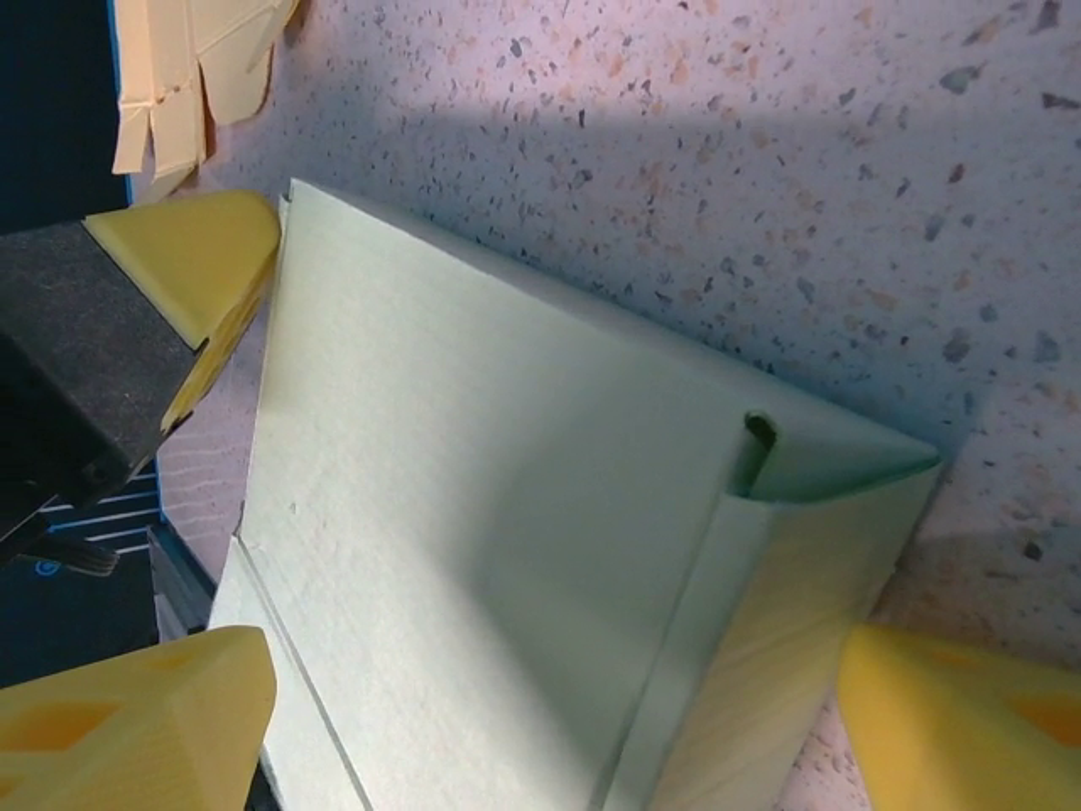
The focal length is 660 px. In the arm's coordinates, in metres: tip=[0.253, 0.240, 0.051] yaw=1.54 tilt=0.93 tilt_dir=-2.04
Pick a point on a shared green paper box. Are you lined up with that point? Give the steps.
Shared green paper box: at (507, 558)
Going straight down, the gripper lands at: (552, 657)
Gap right in the picture ≈ -0.006 m
Gap up in the picture ≈ 0.014 m
Picture right, in the arm's axes = (cos(yaw), sin(yaw)) = (cos(1.54), sin(1.54)) = (0.031, 1.000)
Picture up, in the arm's axes = (-sin(yaw), cos(yaw)) = (-1.000, 0.031)
Move = gap right × picture right + gap up × picture up = -0.006 × (0.031, 1.000) + 0.014 × (-1.000, 0.031) = (-0.014, -0.006) m
Target = tip + move = (0.253, 0.240) + (-0.014, -0.006) = (0.239, 0.234) m
Distance to move = √((-0.014)² + (-0.006)²) = 0.015 m
Lined up (within 0.02 m)? 0.015 < 0.02, so yes
